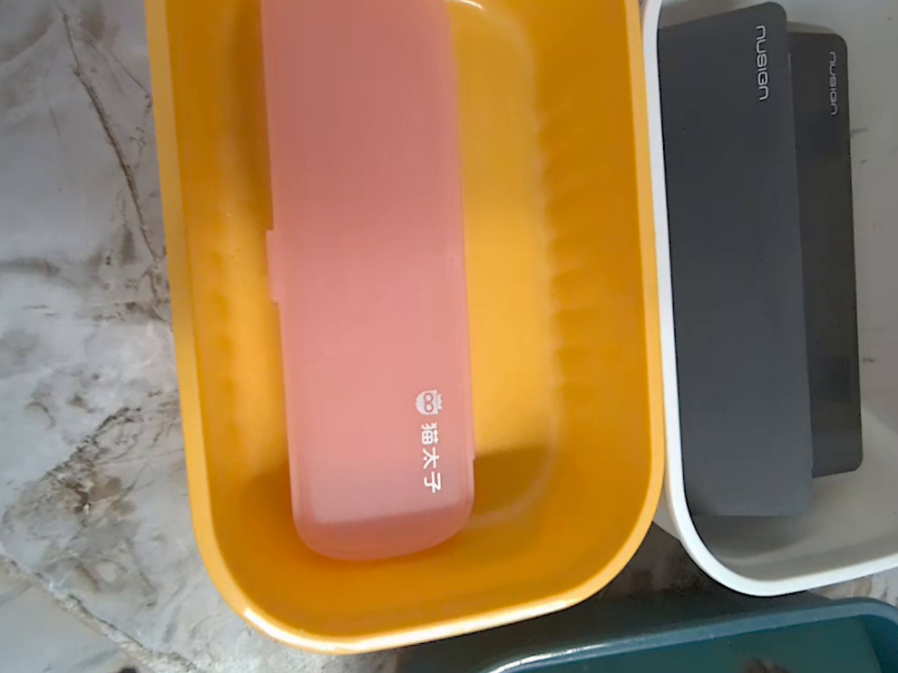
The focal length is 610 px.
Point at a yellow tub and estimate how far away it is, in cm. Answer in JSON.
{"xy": [170, 168], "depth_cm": 17.9}
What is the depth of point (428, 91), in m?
0.24
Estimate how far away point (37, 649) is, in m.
0.23
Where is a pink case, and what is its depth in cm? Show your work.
Pixel: (366, 262)
Endpoints: (267, 261), (465, 252)
Span in the image = sqrt((465 - 267)**2 + (261 - 252)**2) = 198 px
True span ~ 7.6 cm
Depth = focal length * true span / span in the image = 610 * 7.6 / 198 = 23.4 cm
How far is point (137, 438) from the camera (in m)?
0.24
